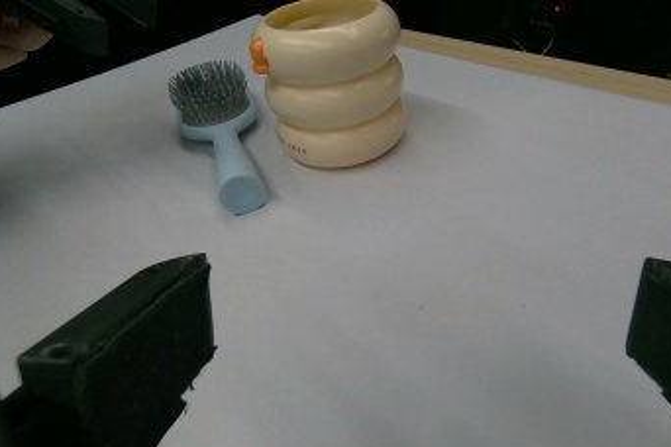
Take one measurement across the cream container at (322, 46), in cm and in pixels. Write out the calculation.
True span ≈ 9.3 cm
Edge pixels: (266, 87), (401, 78)
Span in the image = √((401 − 266)² + (87 − 78)²) = 135 px
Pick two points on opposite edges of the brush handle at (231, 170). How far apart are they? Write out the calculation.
True span ≈ 2.7 cm
Edge pixels: (218, 178), (251, 161)
Span in the image = √((251 − 218)² + (178 − 161)²) = 37 px
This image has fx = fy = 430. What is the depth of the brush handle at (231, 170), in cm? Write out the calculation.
Depth = focal length × true span / span in the image = 430 × 2.7 / 37 = 31.4 cm
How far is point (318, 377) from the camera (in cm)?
19.8
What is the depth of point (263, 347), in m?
0.21
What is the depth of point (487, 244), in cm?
24.8
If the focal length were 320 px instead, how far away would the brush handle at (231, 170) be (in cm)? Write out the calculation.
Depth = focal length × true span / span in the image = 320 × 2.7 / 37 = 23.4 cm
